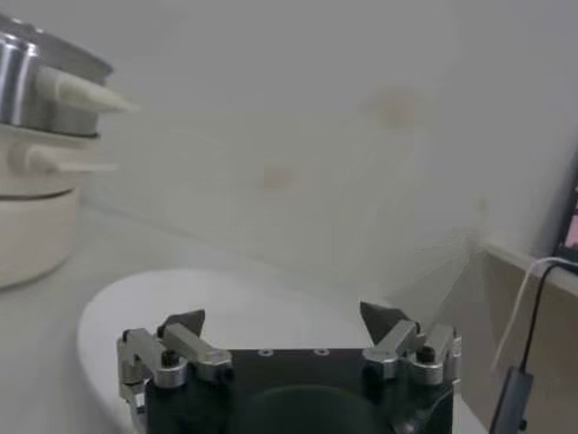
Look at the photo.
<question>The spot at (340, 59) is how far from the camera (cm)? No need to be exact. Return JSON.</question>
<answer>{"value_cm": 65}</answer>
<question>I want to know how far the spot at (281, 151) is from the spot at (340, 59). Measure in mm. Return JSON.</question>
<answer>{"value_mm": 178}</answer>
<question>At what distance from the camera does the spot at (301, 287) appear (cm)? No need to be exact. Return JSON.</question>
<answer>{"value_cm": 63}</answer>
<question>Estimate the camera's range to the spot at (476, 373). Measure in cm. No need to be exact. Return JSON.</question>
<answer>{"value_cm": 74}</answer>
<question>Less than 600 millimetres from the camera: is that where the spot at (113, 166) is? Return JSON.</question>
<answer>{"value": true}</answer>
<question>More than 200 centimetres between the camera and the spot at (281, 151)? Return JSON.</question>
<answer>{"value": false}</answer>
